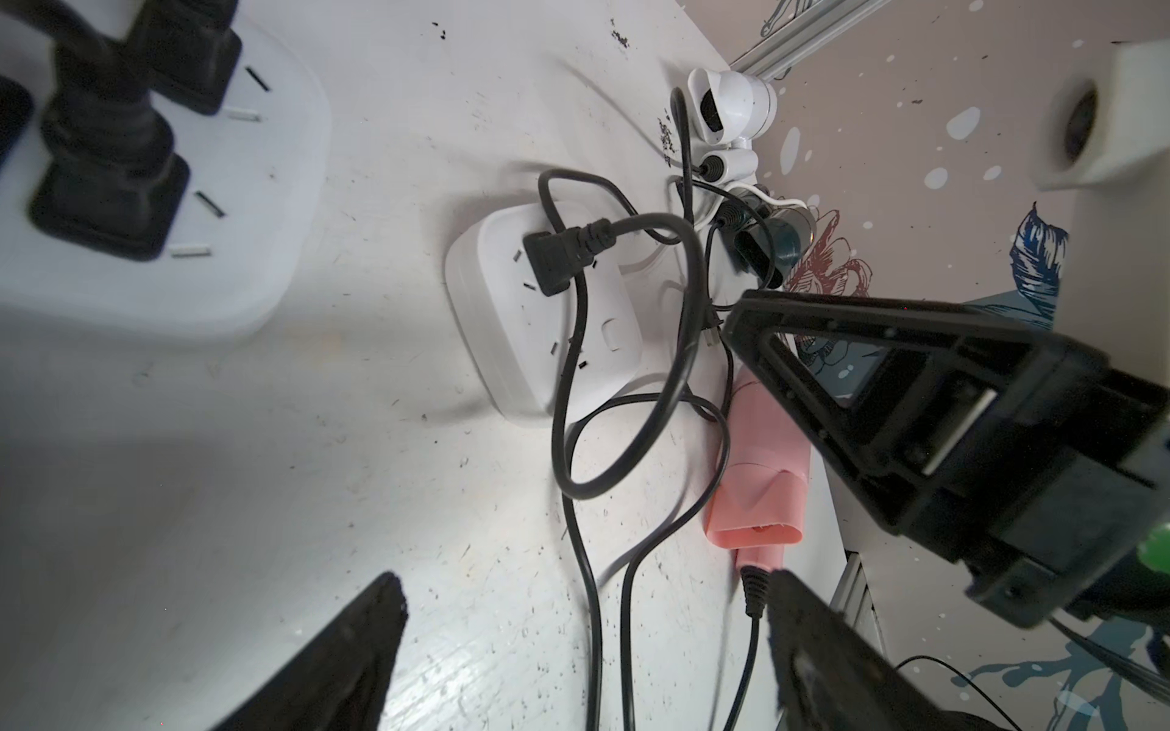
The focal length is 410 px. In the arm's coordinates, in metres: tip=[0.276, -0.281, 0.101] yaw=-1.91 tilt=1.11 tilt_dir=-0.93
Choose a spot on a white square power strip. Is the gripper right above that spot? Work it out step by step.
White square power strip: pixel (514, 323)
Where the gripper would land: (404, 567)
Error right in the image ≈ 0.019 m
Error up in the image ≈ 0.088 m
Image right, in the arm's axes = (cos(yaw), sin(yaw)) = (cos(-1.91), sin(-1.91)) = (-0.333, -0.943)
Image up, in the arm's axes = (-sin(yaw), cos(yaw)) = (0.943, -0.333)
Move = error right * image right + error up * image up = 0.019 * (-0.333, -0.943) + 0.088 * (0.943, -0.333) = (0.077, -0.047) m
Goal = tip + move = (0.276, -0.281) + (0.077, -0.047) = (0.353, -0.328) m
Length of the move = sqrt(0.077^2 + (-0.047)^2) = 0.090 m
Lined up (within 0.02 m)? 0.090 >= 0.02, so no
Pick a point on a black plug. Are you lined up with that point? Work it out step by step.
Black plug: pixel (562, 252)
Where the gripper would land: (404, 567)
Error right in the image ≈ 0.031 m
Error up in the image ≈ 0.121 m
Image right, in the arm's axes = (cos(yaw), sin(yaw)) = (cos(-1.91), sin(-1.91)) = (-0.333, -0.943)
Image up, in the arm's axes = (-sin(yaw), cos(yaw)) = (0.943, -0.333)
Move = error right * image right + error up * image up = 0.031 * (-0.333, -0.943) + 0.121 * (0.943, -0.333) = (0.104, -0.070) m
Goal = tip + move = (0.276, -0.281) + (0.104, -0.070) = (0.380, -0.351) m
Length of the move = sqrt(0.104^2 + (-0.070)^2) = 0.125 m
Lined up (within 0.02 m)? 0.125 >= 0.02, so no
